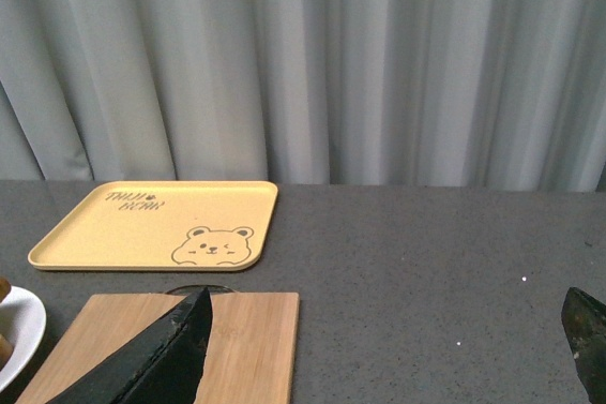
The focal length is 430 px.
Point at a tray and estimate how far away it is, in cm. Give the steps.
Position in the image: (130, 224)
Edge pixels: (57, 226), (268, 226)
Size in the image = 268 - 57 = 211 px
Real size: about 31.2 cm
Distance from the camera = focal length * real size / size in the image = 430 * 31.2 / 211 = 63.6 cm
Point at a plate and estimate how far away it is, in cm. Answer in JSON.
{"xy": [23, 310], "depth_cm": 45.6}
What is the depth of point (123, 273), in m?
0.547
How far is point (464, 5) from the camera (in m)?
0.616
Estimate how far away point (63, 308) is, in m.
0.495
